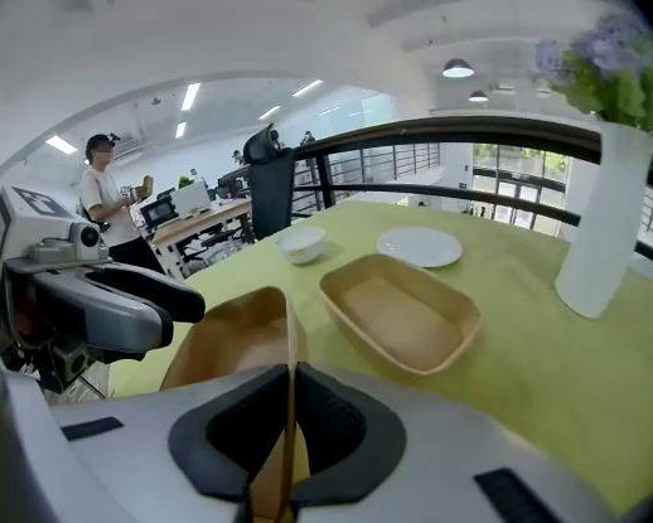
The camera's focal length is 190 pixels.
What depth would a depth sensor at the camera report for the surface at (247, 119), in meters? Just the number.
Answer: 3.99
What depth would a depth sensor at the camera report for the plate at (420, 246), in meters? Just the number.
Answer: 0.33
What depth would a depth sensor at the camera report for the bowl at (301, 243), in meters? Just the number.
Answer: 0.35
